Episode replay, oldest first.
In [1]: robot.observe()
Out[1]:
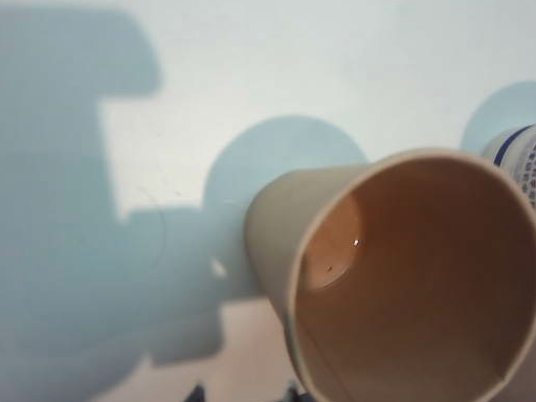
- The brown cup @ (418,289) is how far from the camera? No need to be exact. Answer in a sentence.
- The camera sees the brown cup @ (418,289) at a depth of 7 in.
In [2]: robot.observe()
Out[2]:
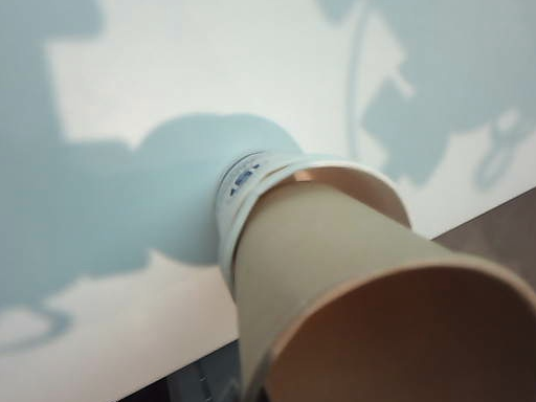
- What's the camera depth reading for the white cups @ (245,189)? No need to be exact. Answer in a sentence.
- The image puts the white cups @ (245,189) at a depth of 7 in.
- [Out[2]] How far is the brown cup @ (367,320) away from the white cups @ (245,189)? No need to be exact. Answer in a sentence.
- The Euclidean distance from the brown cup @ (367,320) to the white cups @ (245,189) measures 3 in.
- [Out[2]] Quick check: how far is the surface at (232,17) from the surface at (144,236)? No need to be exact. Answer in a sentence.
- The distance separating the surface at (232,17) and the surface at (144,236) is roughly 5 in.
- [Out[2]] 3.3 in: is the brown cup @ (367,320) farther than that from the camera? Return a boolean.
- True
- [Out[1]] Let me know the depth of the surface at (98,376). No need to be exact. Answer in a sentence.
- The estimated depth of the surface at (98,376) from the camera is 8 in.
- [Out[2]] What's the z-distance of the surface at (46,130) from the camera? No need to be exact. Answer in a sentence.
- From where the picture was taken, the surface at (46,130) is about 9 in away.
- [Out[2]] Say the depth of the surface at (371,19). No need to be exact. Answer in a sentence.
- The camera is separated from the surface at (371,19) by 11 in.
